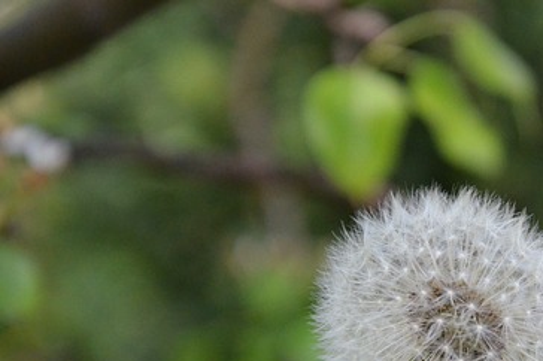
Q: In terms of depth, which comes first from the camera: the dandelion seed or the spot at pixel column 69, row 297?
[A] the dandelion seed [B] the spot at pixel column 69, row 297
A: [A]
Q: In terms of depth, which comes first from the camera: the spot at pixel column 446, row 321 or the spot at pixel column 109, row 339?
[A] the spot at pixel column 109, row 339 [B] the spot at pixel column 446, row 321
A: [B]
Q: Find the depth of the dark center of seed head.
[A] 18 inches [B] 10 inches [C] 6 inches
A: [B]
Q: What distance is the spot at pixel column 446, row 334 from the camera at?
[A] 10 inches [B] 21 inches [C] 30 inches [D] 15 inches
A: [A]
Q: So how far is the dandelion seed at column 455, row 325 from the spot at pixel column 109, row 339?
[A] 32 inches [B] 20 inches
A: [B]
